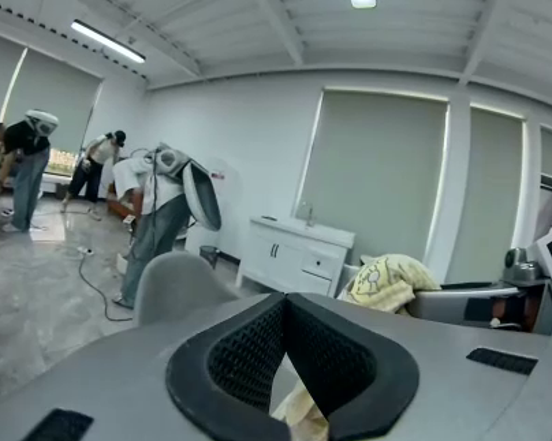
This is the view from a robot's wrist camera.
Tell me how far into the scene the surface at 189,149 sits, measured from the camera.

Approximately 305.6 centimeters.

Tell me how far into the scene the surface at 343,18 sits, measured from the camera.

Approximately 137.3 centimeters.

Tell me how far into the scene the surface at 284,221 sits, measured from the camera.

Approximately 225.3 centimeters.

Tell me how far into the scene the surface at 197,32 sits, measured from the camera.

Approximately 190.1 centimeters.

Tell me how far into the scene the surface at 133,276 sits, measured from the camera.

Approximately 128.2 centimeters.

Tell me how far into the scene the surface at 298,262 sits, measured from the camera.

Approximately 183.9 centimeters.

